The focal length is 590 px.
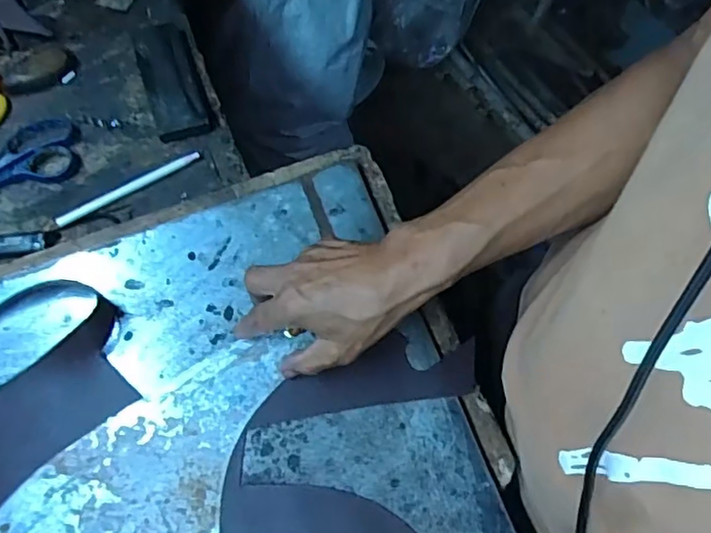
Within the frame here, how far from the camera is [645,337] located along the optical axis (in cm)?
27.2

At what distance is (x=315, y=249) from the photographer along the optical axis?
0.43 metres

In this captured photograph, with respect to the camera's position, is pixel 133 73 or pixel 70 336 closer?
pixel 70 336

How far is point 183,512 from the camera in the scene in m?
0.42

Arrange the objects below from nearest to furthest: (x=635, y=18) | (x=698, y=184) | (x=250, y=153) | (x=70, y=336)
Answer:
(x=698, y=184) < (x=70, y=336) < (x=250, y=153) < (x=635, y=18)

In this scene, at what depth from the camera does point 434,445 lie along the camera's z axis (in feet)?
1.45

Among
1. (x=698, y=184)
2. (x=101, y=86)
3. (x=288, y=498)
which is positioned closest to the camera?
(x=698, y=184)

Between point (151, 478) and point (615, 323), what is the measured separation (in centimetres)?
33.9

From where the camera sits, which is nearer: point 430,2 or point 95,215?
point 95,215

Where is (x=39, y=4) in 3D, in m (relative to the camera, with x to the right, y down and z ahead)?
(-0.368, -0.306, 0.686)

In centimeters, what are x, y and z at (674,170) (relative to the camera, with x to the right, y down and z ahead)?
(13.7, -4.1, 25.2)

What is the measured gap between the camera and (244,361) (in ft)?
1.53

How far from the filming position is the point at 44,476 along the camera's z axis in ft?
1.42

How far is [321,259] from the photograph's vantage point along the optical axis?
0.42 meters

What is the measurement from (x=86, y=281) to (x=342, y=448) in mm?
255

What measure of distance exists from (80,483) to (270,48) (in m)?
0.90

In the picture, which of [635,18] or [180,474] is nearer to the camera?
[180,474]

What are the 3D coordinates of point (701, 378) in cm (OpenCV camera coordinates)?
(14.5, 4.7, 24.7)

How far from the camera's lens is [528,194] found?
382mm

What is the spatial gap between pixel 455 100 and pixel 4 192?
1358 mm

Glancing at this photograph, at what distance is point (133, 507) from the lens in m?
0.43

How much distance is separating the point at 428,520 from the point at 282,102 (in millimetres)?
955

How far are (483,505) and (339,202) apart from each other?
0.27 m
